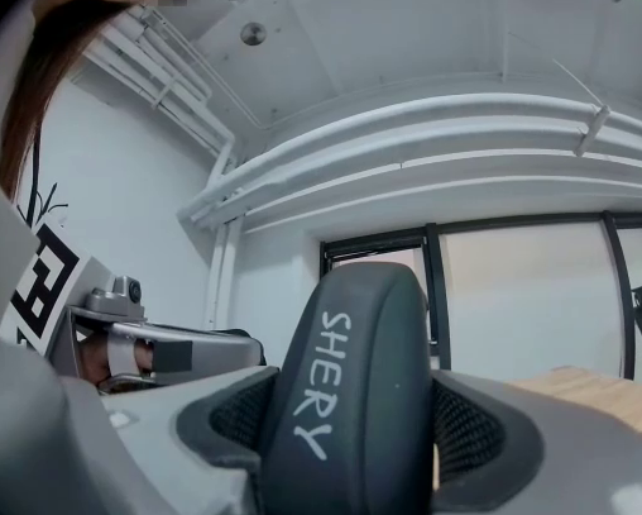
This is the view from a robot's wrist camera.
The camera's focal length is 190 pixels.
**Question:** i need the depth for point (230, 323)
I need it in meters.
**Answer:** 1.64

**Question:** is the camera less than 1.9 meters away from point (255, 186)
Return a boolean.
**Answer:** true

**Question:** ok so point (300, 176) and point (327, 260), which one is further away from the camera in this shot
**Answer:** point (327, 260)

**Question:** Give me the depth of point (494, 332). I need it in meters.
**Answer:** 0.90

**Question:** What depth does the camera see point (322, 257) at, in meters?
**Answer:** 1.65

**Question:** How far apart, point to point, are point (494, 332) and point (300, 176), in meters?
**Answer:** 1.68

**Question:** depth of point (257, 210)
I need it in meters.
**Answer:** 1.70

